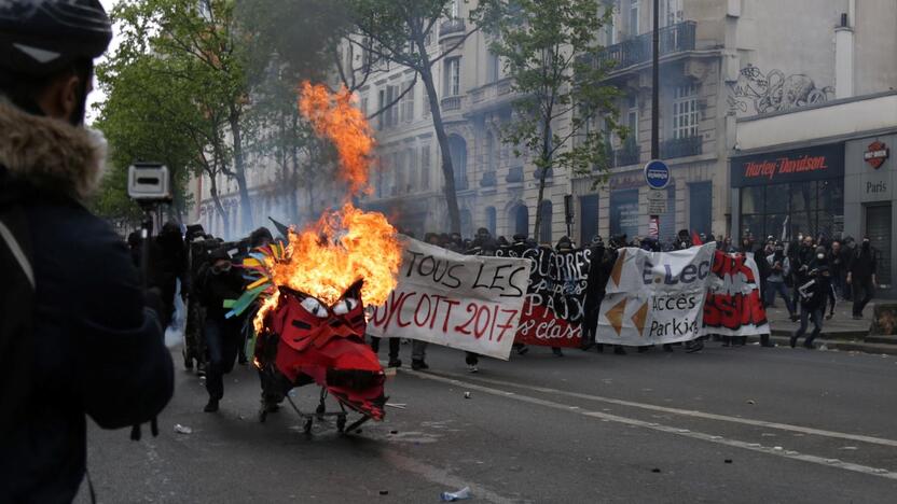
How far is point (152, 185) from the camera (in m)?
3.229
